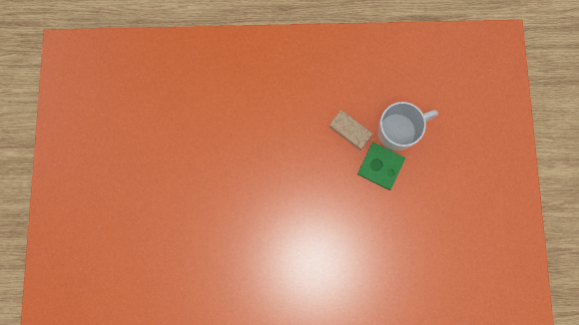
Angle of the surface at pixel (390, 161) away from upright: 90°
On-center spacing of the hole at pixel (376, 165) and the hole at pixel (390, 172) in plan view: 3cm
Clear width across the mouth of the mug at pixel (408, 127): 7cm
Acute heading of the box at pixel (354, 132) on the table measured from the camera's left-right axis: 38°
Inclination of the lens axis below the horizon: 82°
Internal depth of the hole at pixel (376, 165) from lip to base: 1cm
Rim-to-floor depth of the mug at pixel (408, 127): 7cm
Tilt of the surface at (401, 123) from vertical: 89°
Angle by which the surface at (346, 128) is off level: 1°
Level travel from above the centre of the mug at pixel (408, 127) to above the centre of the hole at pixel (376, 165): 7cm
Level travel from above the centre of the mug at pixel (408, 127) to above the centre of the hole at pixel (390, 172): 8cm
